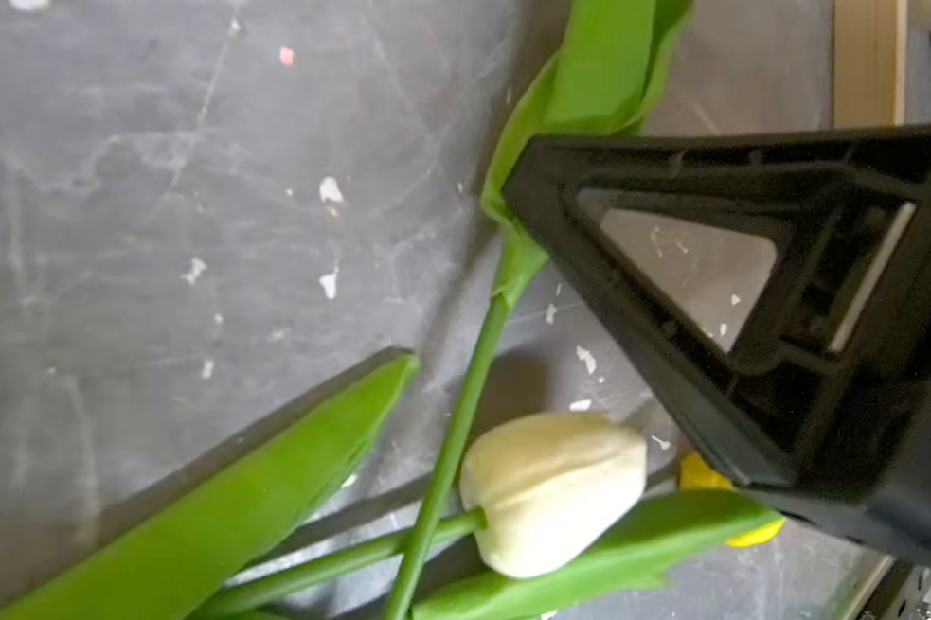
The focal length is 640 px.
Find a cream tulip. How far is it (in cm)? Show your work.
Location: (553, 494)
Opposite edges: (481, 512), (647, 457)
Size in pixels = √((647 - 481)² + (512 - 457)²) = 175 px
True size ≈ 4.3 cm
Distance from the camera = focal length × true size / size in pixels = 640 × 4.3 / 175 = 15.7 cm
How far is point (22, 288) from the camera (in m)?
0.097
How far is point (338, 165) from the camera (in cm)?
12.9
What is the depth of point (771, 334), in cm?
10.7
